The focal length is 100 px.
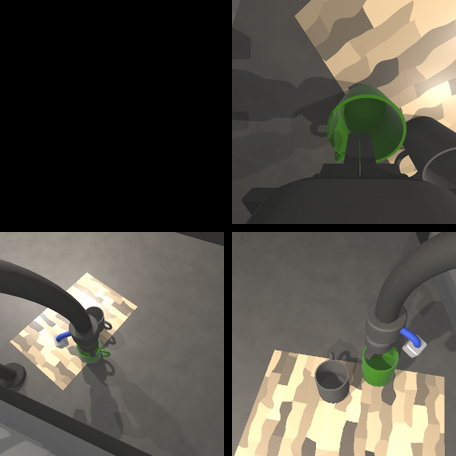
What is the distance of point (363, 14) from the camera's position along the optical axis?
0.134 m

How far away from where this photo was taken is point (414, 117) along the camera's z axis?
0.167 metres

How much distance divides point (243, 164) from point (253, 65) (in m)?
0.241

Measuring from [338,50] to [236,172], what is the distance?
38.7cm

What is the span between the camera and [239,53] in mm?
186

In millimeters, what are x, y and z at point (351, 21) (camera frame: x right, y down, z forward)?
(13, -123, 139)

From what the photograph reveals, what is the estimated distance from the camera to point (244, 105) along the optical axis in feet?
0.722

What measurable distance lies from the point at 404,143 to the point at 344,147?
0.109 meters

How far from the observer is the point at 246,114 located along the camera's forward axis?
22.7cm

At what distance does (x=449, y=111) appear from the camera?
0.152 metres

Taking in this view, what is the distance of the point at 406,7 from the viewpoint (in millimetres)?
122

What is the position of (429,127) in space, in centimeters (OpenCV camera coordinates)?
(12.6, 2.2, 13.3)

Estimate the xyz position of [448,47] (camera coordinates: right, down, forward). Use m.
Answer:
(0.148, -0.091, 0.125)

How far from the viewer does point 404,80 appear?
0.150m

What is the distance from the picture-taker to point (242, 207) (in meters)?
0.360
